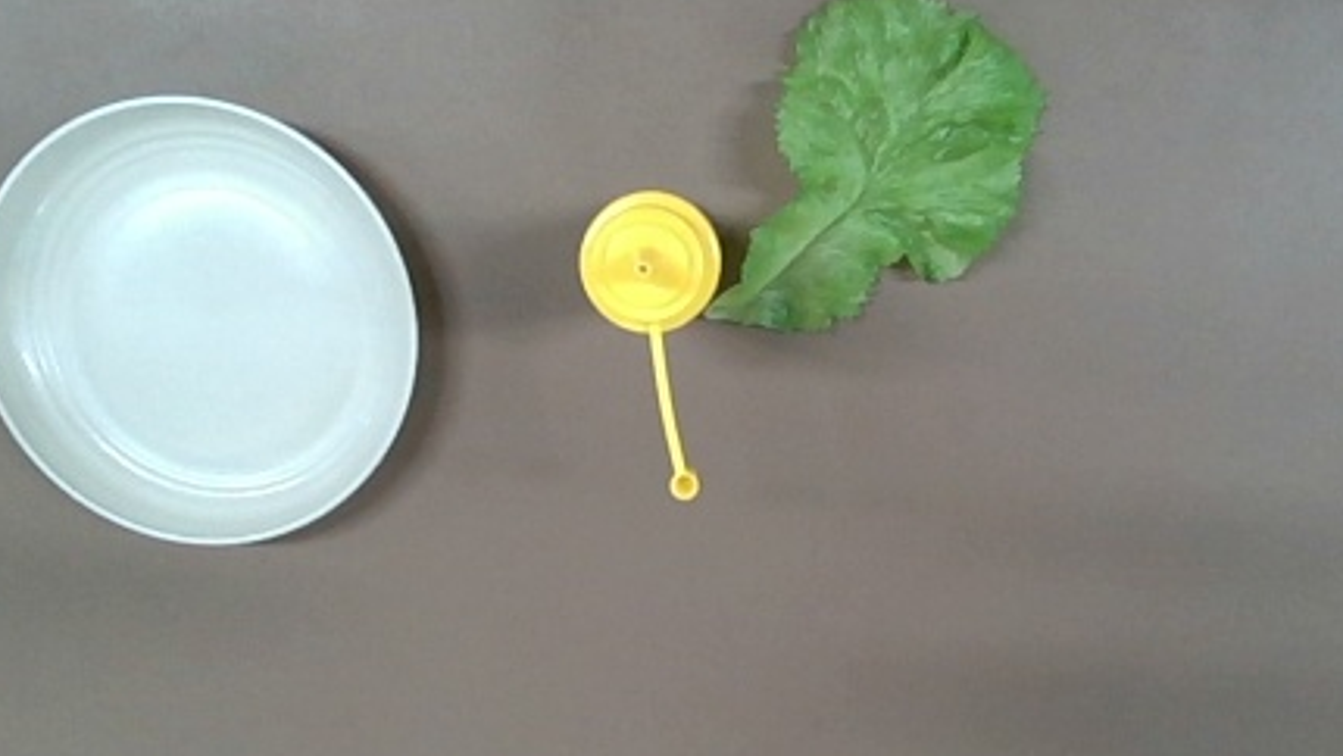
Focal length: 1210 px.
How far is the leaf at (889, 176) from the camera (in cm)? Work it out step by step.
Physical size ≈ 14.0 cm
Edges: (844, 316), (945, 4)
Size in pixels = √((945 − 844)² + (316 − 4)²) = 328 px
Depth = focal length × physical size ÷ size in pixels = 1210 × 14.0 ÷ 328 = 51.6 cm
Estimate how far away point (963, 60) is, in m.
0.517
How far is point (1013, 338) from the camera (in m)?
0.553
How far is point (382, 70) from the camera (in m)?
0.529
